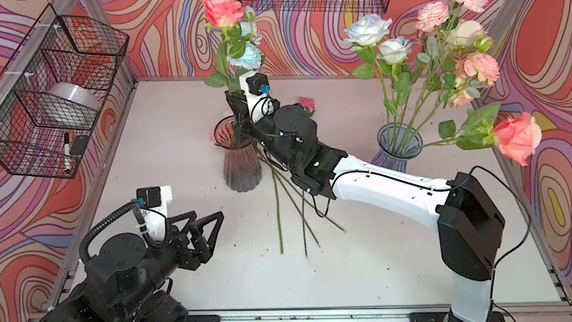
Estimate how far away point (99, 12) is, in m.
1.034
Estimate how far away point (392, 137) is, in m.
0.845
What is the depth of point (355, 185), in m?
0.568
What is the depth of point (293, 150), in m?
0.614
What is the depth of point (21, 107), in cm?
71.3
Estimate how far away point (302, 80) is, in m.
1.272
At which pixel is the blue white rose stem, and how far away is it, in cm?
(392, 53), 74.4 cm
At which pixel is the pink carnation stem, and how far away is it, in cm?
(440, 18), 69.9 cm
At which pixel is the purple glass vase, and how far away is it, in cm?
(398, 142), 84.5 cm
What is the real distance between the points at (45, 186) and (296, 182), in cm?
62.5
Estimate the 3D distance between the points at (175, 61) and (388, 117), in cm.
76.1
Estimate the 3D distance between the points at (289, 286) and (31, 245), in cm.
57.8
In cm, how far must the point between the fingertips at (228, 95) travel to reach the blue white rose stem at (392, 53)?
35.1
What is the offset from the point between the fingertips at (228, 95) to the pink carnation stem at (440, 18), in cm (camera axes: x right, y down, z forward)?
42.0, -14.9, -4.2
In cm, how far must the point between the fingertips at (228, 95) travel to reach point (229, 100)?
1.8
